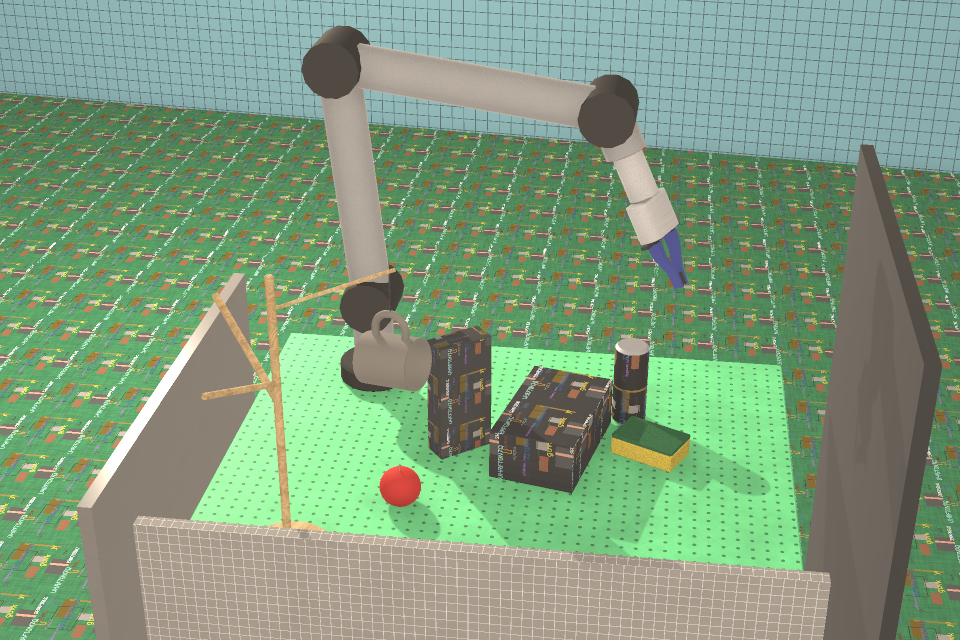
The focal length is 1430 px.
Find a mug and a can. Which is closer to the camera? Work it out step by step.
Mug: at (392, 356), depth ~ 179.1 cm
Can: at (630, 379), depth ~ 222.1 cm
Depths: 179.1 < 222.1
Answer: mug
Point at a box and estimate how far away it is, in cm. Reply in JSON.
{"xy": [550, 429], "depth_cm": 210.4}
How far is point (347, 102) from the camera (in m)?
2.160
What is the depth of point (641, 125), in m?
5.131
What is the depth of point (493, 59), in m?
5.151
